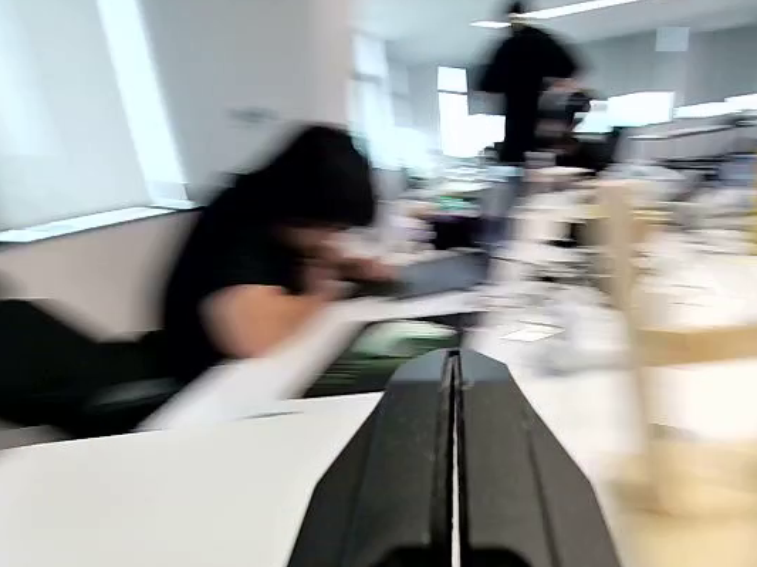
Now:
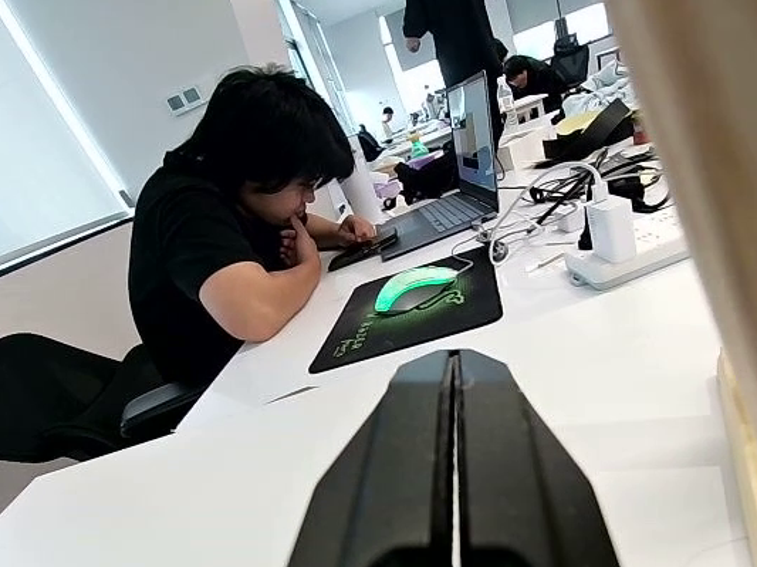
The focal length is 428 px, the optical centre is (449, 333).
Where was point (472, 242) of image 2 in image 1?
[475, 304]
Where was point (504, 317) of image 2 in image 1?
hidden
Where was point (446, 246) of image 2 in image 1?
[452, 302]
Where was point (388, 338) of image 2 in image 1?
[377, 380]
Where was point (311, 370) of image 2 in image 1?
[302, 394]
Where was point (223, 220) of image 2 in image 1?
[258, 243]
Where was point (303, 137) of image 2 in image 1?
[344, 184]
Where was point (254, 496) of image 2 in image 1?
[227, 499]
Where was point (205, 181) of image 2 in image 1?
[250, 205]
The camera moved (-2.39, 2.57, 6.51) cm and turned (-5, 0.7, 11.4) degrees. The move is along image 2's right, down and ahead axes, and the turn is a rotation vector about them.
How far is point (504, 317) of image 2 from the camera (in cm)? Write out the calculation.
In image 1: hidden, so can't triangulate
Estimated depth ~ 48.0 cm
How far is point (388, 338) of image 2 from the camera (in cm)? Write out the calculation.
In image 1: (377, 380)
Lens distortion: small
Corrected for the turn = (377, 380) rotated by (5, -0.7, -11.4) degrees = (379, 356)
Parallax in y = 356 - 338 = 18 px
Pixels from centre = 356 - 333 = 23 px
Depth = (focal length * move down - pixels from centre * move ahead) / parallax = (428 * 2.57 - 23 * 6.51) / 18 = (1099.96 - 149.73) / 18 = 950.23 / 18 = 52.8 cm
